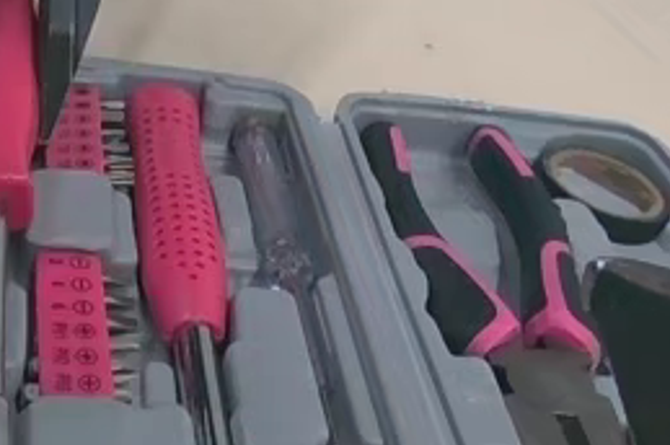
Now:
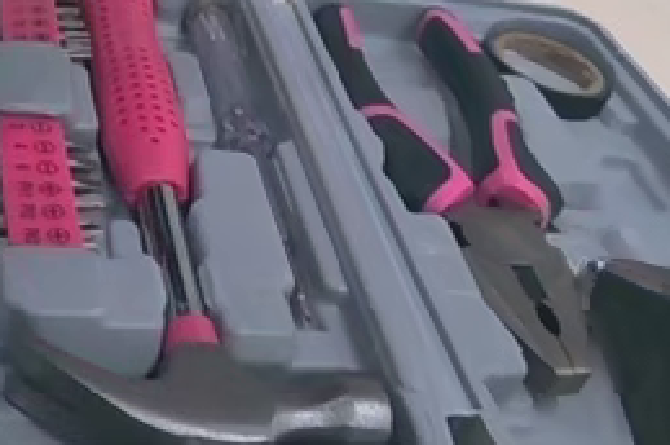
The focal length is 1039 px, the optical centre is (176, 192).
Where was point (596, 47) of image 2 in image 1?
[656, 166]
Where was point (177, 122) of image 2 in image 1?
[216, 256]
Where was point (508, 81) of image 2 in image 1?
[561, 206]
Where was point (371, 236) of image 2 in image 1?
[409, 384]
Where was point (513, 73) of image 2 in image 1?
[567, 197]
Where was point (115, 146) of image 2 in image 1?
[153, 281]
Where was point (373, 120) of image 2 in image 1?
[418, 251]
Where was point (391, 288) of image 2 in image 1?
[429, 444]
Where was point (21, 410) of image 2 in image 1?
out of view
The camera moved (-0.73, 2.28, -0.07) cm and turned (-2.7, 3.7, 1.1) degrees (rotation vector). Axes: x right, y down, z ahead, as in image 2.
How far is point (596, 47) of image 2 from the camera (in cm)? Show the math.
In image 1: (656, 166)
Lens distortion: small
Without the rotation = (656, 166) rotated by (2.7, -3.7, -1.1) degrees = (577, 110)
Parallax in y = 110 - 47 = 63 px
Pixels from centre = 110 - 192 = -82 px
Depth = (focal length * move down - pixels from centre * move ahead) / parallax = (1039 * 2.28 - (-82) * (-0.07)) / 63 = (2368.92 - 5.74) / 63 = 2363.18 / 63 = 37.5 cm
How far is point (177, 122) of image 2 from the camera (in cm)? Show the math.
In image 1: (216, 256)
Lens distortion: small
Without the rotation = (216, 256) rotated by (2.7, -3.7, -1.1) degrees = (150, 207)
Parallax in y = 207 - 122 = 85 px
Pixels from centre = 207 - 192 = 15 px
Depth = (focal length * move down - pixels from centre * move ahead) / parallax = (1039 * 2.28 - 15 * (-0.07)) / 85 = (2368.92 - (-1.05)) / 85 = 2369.97 / 85 = 27.9 cm
